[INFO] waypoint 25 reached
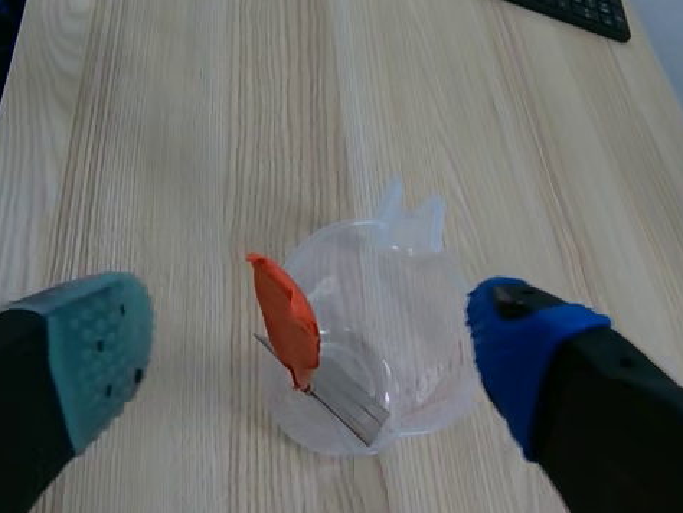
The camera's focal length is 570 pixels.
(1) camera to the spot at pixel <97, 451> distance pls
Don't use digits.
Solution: Twenty-four centimetres
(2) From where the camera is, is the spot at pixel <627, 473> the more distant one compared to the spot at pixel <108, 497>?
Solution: No
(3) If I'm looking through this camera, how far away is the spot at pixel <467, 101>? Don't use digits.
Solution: Forty-six centimetres
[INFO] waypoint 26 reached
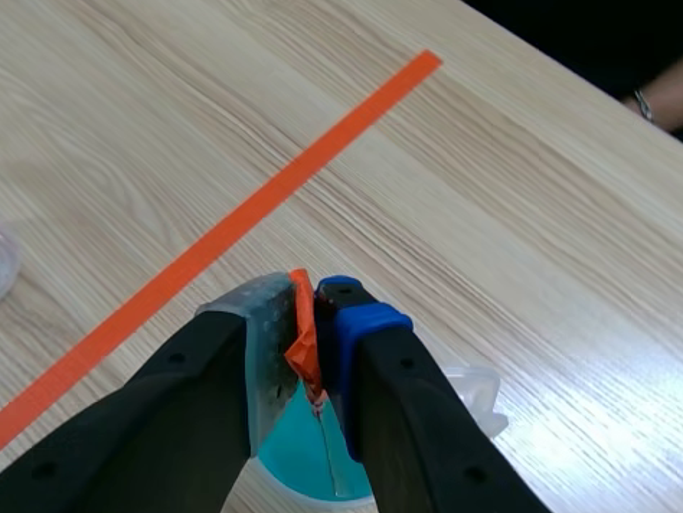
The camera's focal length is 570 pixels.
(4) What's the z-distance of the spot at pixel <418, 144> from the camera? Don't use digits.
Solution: Forty-three centimetres
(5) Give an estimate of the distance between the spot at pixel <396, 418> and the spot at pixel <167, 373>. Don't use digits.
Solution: Three centimetres
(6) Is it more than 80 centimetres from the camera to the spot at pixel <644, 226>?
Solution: No
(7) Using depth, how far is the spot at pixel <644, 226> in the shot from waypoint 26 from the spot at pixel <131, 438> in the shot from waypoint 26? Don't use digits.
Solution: Forty-one centimetres
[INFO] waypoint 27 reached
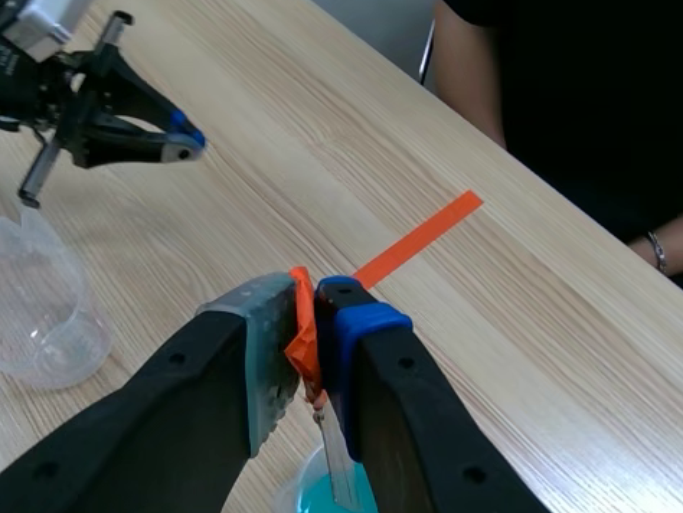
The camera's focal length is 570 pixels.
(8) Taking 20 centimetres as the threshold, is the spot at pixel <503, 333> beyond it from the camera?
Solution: Yes
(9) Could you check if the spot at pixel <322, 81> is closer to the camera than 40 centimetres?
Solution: No
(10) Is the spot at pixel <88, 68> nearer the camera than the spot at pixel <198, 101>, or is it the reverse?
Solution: The spot at pixel <88, 68>
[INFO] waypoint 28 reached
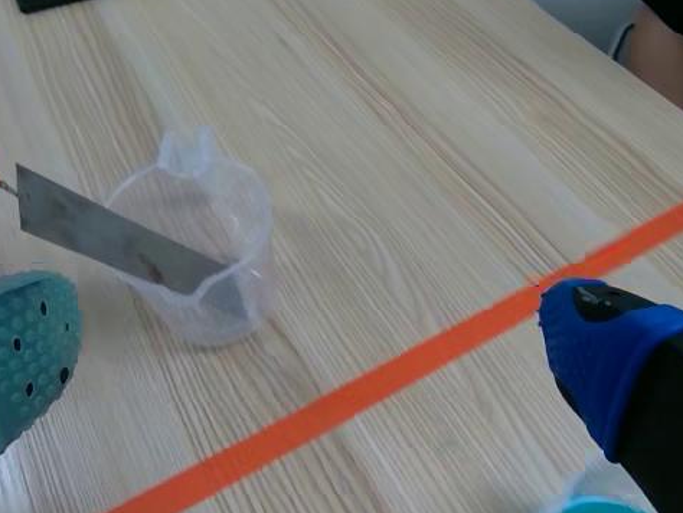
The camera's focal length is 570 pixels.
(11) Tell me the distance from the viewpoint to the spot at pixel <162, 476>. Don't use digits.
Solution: Thirty-one centimetres
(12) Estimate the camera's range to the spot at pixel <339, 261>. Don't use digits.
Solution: Forty centimetres
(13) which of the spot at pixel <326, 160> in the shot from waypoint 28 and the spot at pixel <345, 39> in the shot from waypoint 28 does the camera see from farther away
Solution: The spot at pixel <345, 39> in the shot from waypoint 28
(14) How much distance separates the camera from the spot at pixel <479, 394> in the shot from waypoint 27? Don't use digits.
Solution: Forty-three centimetres
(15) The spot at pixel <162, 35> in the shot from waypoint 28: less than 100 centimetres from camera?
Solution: Yes
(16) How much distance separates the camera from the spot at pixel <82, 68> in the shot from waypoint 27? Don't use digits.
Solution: Thirty-nine centimetres
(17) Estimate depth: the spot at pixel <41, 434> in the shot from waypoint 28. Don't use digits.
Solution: Thirty-three centimetres
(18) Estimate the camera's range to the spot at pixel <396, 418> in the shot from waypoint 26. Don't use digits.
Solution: Eight centimetres
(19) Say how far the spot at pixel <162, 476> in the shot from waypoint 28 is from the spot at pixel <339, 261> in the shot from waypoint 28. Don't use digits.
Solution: Eighteen centimetres
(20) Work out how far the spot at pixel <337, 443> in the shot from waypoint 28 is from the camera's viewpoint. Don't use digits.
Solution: Thirty-two centimetres
